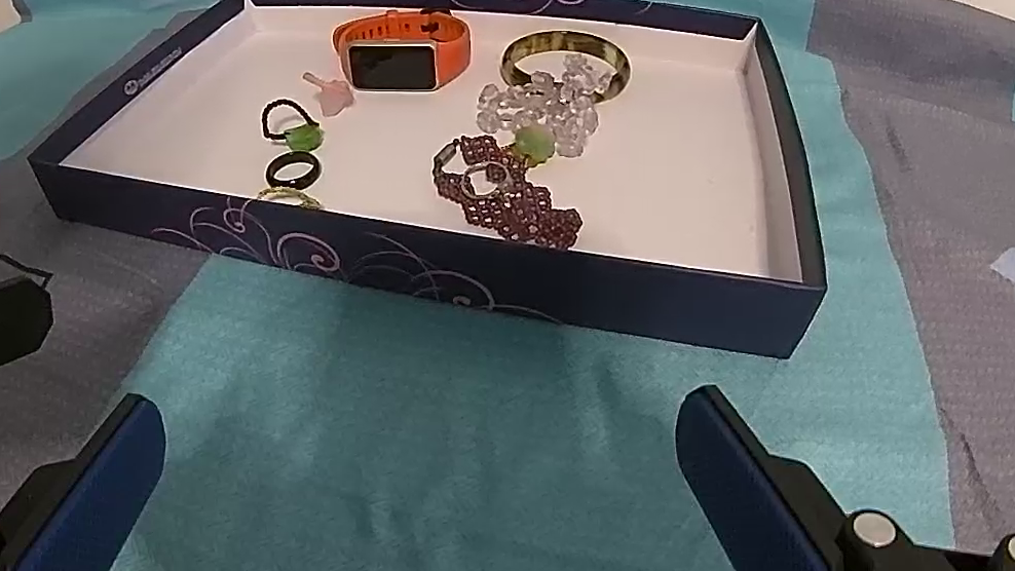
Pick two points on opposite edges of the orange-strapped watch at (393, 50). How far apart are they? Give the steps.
True size ~ 6.3 cm
Edges: (337, 50), (470, 50)
Apparent size = 470 - 337 = 133 px
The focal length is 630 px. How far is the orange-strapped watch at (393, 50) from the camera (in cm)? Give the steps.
Depth = focal length * true size / apparent size = 630 * 6.3 / 133 = 29.8 cm
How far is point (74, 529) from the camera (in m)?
0.07
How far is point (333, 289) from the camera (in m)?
0.20
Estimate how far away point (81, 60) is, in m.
0.39
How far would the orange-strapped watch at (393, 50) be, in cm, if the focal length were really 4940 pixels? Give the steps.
Depth = focal length * true size / apparent size = 4940 * 6.3 / 133 = 234.0 cm
